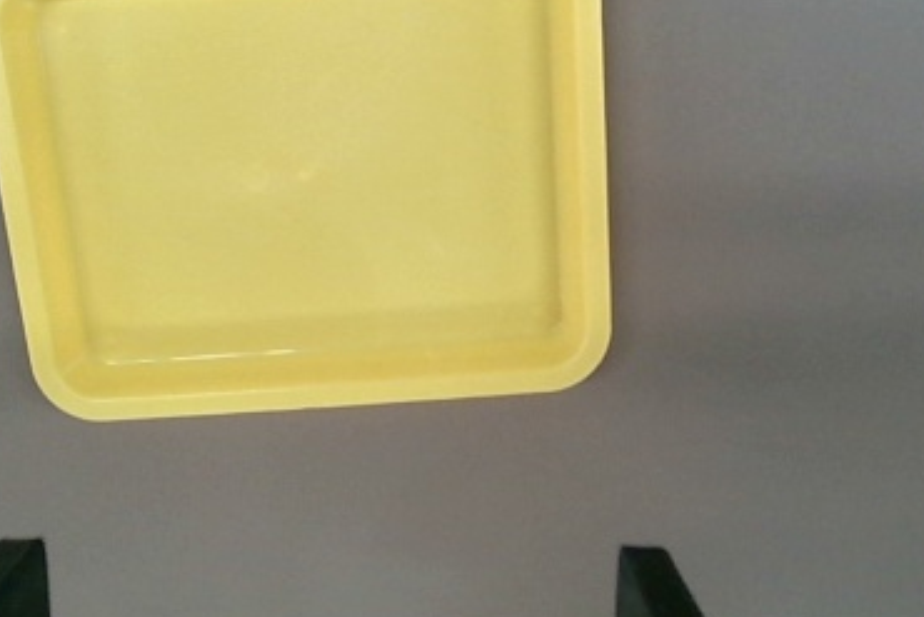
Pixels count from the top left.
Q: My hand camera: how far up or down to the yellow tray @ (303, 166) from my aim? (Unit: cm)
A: 4.3 up
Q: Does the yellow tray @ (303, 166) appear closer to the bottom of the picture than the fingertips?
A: no
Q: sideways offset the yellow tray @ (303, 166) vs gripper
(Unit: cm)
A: 4.5 left
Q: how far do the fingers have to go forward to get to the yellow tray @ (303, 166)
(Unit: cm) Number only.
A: 39.8
